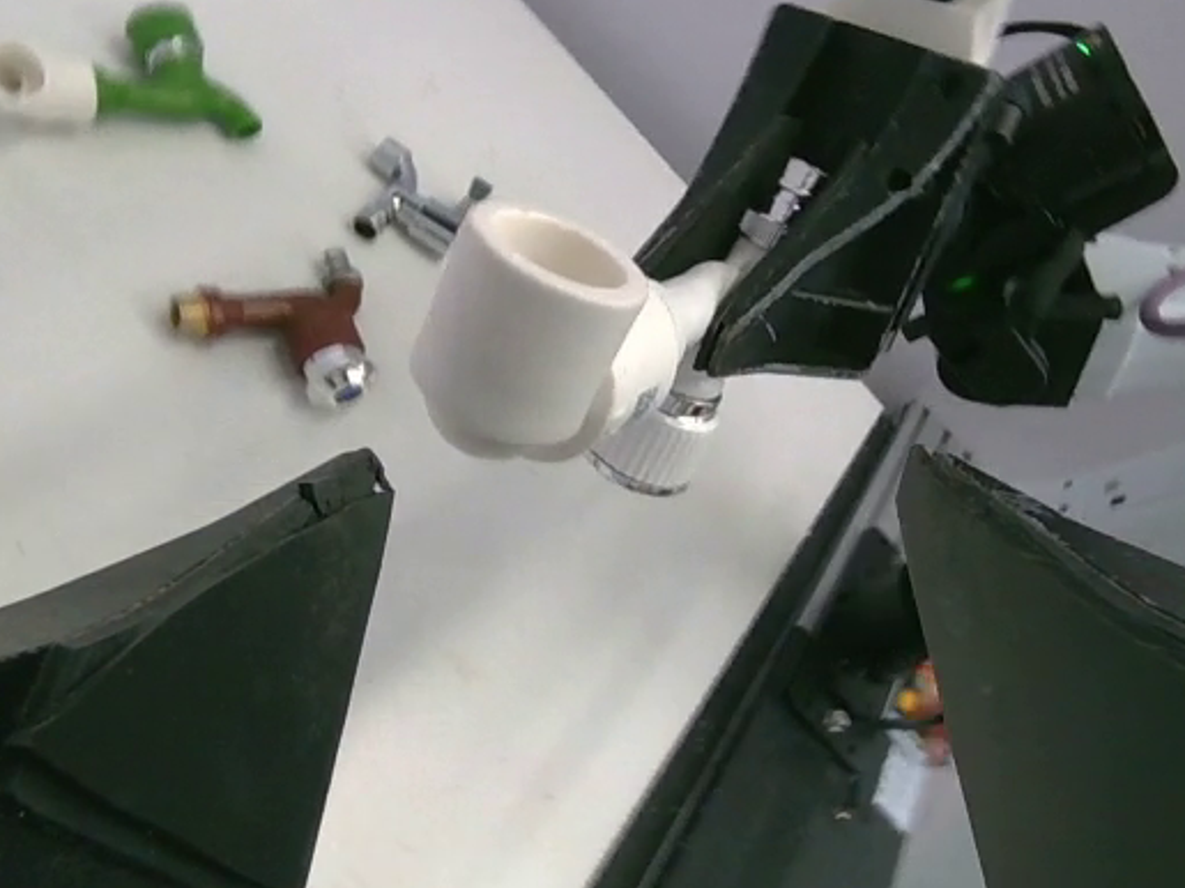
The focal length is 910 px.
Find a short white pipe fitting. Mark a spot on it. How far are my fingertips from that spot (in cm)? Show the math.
Where the fingertips would meet: at (644, 470), depth ≈ 14.9 cm
Short white pipe fitting: at (37, 86), depth ≈ 44.4 cm
Ahead = object depth − fingertip depth = 44.4 − 14.9 = 29.5 cm
Right of the fingertips ≈ -30.5 cm
Down from the fingertips ≈ -15.6 cm
Total distance = √(ahead² + right² + down²) = √(29.5² + (-30.5)² + (-15.6)²) = 45.2 cm
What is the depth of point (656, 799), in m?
0.48
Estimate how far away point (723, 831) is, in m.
0.49
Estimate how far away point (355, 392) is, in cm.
47.6
